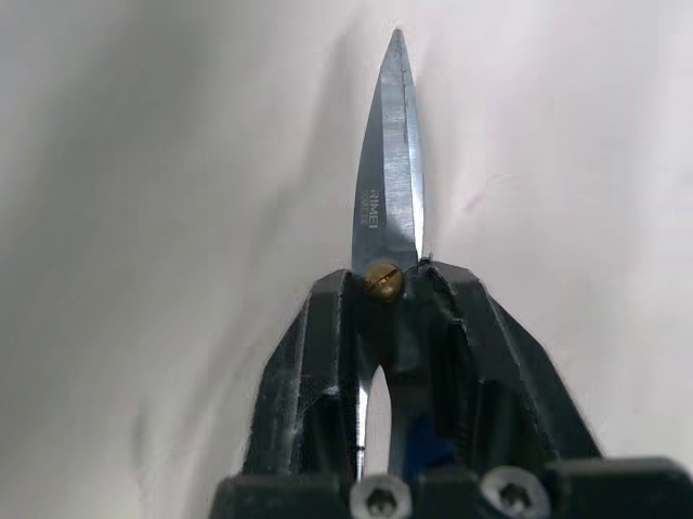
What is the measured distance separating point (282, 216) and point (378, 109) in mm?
47

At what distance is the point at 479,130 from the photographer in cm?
15.0

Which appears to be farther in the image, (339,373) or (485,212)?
(485,212)

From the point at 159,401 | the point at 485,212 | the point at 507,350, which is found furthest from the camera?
the point at 485,212

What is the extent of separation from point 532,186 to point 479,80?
0.043 meters

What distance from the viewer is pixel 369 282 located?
0.091m

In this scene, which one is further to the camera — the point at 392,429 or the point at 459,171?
the point at 459,171

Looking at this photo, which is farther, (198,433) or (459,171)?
(459,171)

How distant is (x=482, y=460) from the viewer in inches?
2.49

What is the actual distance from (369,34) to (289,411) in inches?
5.39

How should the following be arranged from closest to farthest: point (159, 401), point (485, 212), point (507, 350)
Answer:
point (507, 350)
point (159, 401)
point (485, 212)

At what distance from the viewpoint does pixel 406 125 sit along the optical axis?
10.2 centimetres

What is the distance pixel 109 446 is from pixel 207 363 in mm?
34

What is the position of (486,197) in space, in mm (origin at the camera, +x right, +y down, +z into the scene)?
(50, -21, 145)

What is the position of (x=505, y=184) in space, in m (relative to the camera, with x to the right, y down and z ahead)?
(0.057, -0.026, 0.147)

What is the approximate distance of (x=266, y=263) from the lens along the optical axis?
0.130 metres

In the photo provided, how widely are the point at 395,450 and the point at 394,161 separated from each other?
0.062 m

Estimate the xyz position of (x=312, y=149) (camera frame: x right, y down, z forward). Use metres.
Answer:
(-0.009, -0.036, 0.140)

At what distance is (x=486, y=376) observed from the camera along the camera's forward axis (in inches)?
2.45

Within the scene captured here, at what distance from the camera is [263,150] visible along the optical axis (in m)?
0.137

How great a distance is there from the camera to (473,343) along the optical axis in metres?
0.066

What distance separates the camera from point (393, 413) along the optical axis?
0.081 metres
